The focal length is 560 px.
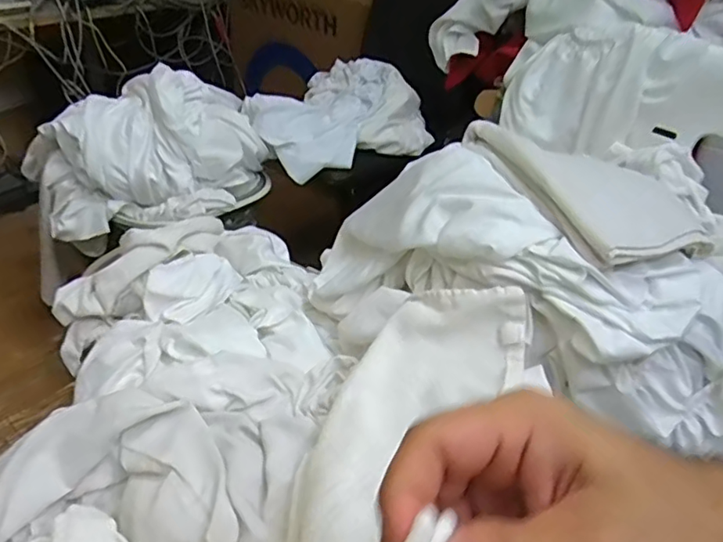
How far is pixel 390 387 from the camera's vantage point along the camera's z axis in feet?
1.967

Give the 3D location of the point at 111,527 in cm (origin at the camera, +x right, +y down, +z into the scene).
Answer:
(-24.7, 25.4, 55.7)

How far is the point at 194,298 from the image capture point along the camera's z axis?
0.855 m

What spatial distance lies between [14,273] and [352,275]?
116.2cm

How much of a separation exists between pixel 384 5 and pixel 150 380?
1.132m

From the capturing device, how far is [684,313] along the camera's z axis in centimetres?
59.9

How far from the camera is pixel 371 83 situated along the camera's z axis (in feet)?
4.340

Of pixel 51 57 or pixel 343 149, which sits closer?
pixel 343 149

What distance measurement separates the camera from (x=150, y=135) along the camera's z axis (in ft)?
3.517

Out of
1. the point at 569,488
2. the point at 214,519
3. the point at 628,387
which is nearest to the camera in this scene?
the point at 569,488

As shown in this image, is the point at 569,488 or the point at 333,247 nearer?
the point at 569,488

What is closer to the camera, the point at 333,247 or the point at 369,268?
the point at 369,268

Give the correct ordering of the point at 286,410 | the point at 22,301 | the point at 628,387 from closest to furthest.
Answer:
the point at 628,387, the point at 286,410, the point at 22,301

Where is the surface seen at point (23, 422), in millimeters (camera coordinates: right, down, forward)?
(-714, 320, 1191)

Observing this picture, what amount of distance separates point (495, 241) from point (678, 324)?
0.678 feet

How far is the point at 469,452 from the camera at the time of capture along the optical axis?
0.613ft

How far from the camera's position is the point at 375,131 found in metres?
1.215

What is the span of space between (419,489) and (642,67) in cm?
88.3

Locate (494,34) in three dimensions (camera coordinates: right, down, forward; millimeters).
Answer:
(281, -497, 1186)

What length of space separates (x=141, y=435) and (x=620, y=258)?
0.565m

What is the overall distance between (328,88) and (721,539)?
49.44 inches

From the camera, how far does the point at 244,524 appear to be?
54.2cm

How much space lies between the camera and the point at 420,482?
18.3 cm
